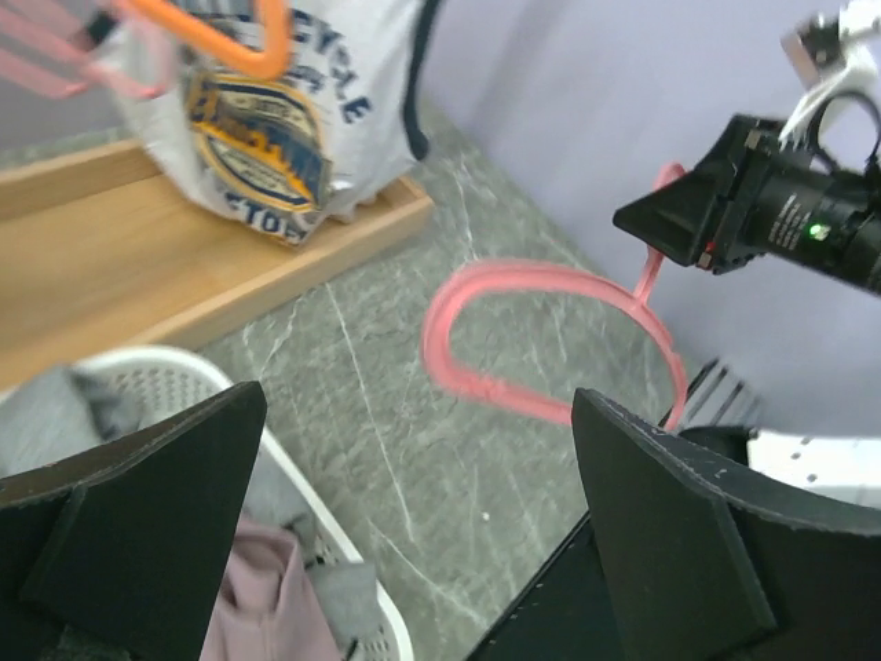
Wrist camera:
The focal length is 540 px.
Work out how far left or right the grey garment @ (50, 423) is from the claw.
Left by 24.5 cm

how much further does the gripper need to advance to be level with the grey garment @ (50, 423)
Around 8.9 cm

